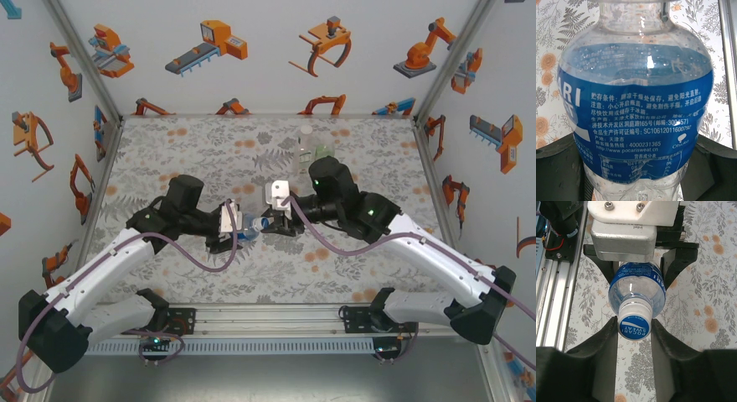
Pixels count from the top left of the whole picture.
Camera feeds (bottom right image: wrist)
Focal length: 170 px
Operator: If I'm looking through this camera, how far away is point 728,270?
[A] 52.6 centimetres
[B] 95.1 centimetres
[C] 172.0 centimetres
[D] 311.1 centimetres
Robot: A
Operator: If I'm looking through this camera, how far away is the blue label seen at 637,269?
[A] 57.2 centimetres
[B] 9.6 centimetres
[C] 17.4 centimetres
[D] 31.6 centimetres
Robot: C
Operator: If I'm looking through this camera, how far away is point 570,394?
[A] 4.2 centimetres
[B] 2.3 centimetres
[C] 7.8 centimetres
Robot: A
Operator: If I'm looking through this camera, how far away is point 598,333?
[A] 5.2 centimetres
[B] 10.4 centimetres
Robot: B
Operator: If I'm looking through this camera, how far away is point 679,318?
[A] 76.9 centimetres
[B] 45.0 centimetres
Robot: B
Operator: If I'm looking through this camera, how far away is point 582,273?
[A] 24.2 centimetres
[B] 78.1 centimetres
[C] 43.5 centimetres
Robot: C
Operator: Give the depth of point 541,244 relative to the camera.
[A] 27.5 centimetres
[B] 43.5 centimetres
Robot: B
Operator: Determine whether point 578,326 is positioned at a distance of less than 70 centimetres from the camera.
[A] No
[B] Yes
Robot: B
